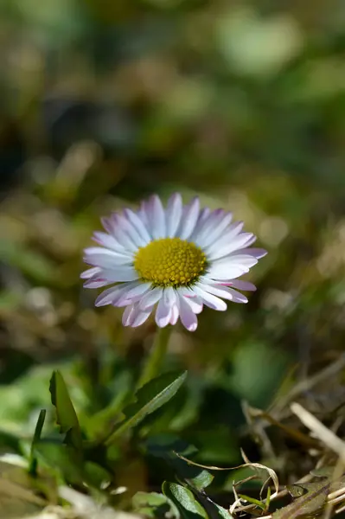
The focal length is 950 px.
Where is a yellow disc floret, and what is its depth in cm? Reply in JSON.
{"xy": [170, 262], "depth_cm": 12.0}
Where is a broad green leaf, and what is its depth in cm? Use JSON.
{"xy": [150, 400], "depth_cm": 11.7}
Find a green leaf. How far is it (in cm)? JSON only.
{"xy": [66, 413], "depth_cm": 11.6}
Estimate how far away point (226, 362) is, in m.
0.145
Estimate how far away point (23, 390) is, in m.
0.136
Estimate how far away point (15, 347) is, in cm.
15.4
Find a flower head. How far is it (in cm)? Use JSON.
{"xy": [169, 261], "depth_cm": 12.0}
